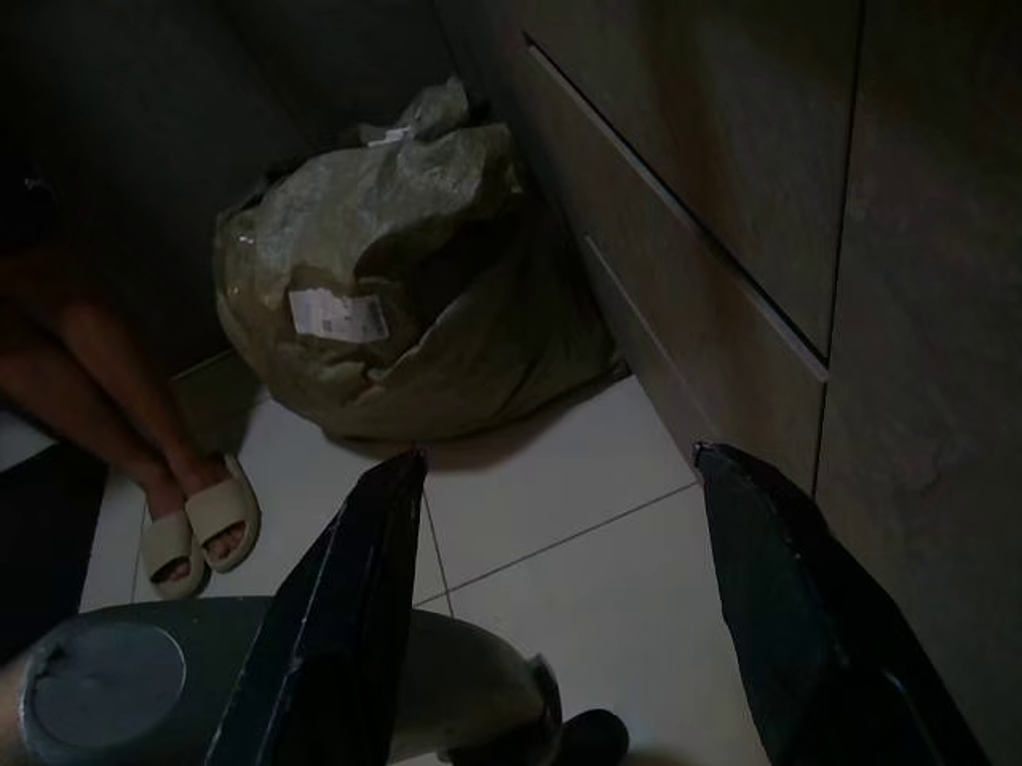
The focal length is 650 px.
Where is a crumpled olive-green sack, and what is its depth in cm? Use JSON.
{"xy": [401, 272], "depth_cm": 81.4}
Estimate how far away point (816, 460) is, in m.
0.363
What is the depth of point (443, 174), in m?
0.786
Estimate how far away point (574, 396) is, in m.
1.064
